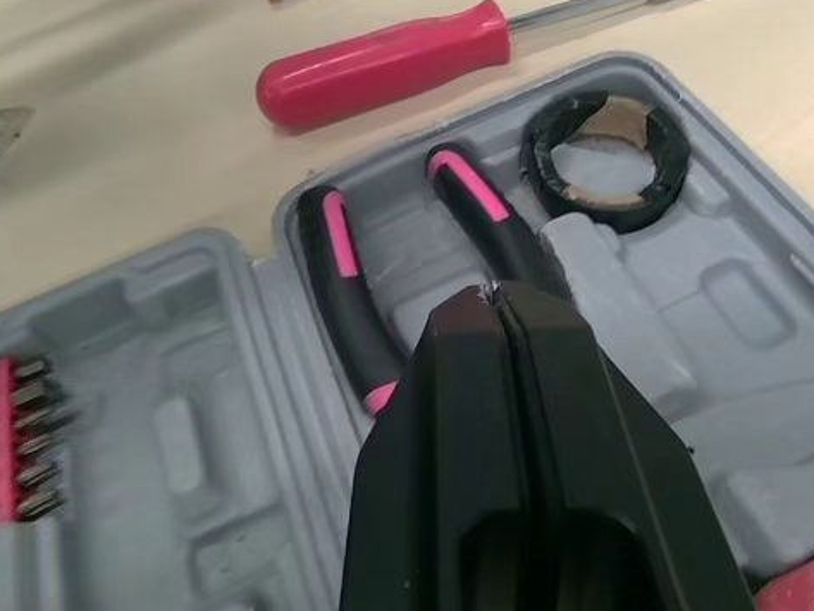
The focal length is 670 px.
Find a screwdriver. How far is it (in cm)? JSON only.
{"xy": [312, 88], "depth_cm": 23.1}
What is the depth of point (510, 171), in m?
0.204
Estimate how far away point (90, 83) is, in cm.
28.5
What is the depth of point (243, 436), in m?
0.165
